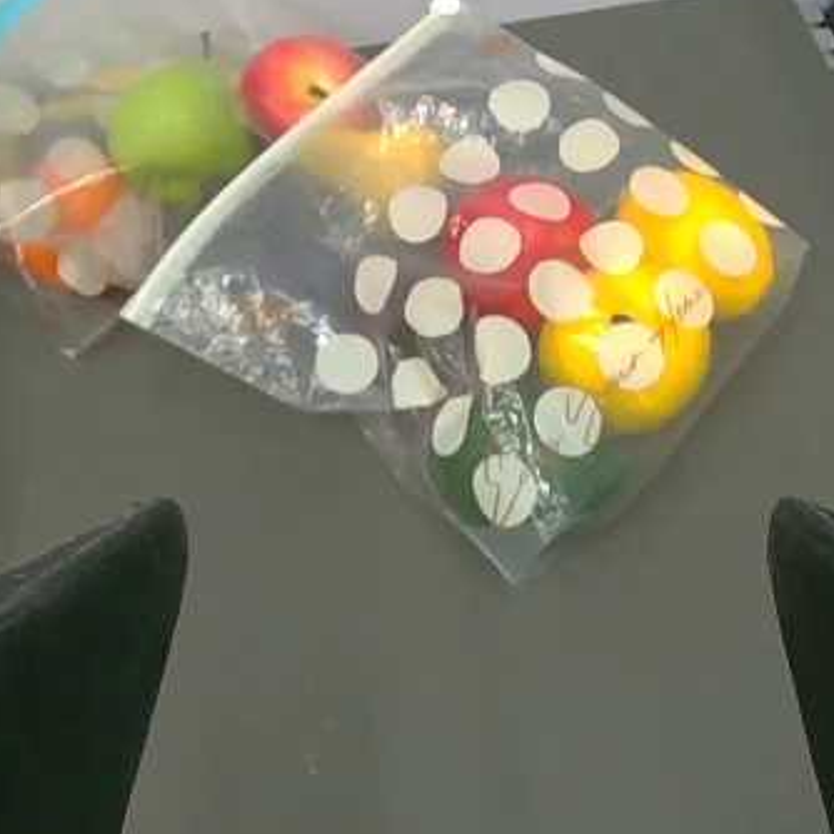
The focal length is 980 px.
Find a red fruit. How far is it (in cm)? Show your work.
Pixel: (525, 223)
Edges: (448, 228), (580, 266)
Apparent size = sqrt((580 - 448)^2 + (266 - 228)^2) = 137 px
Physical size ≈ 6.4 cm
Depth = focal length * physical size / apparent size = 980 * 6.4 / 137 = 45.8 cm
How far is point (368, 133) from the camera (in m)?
0.498
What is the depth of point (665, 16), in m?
0.654
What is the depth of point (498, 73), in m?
0.501
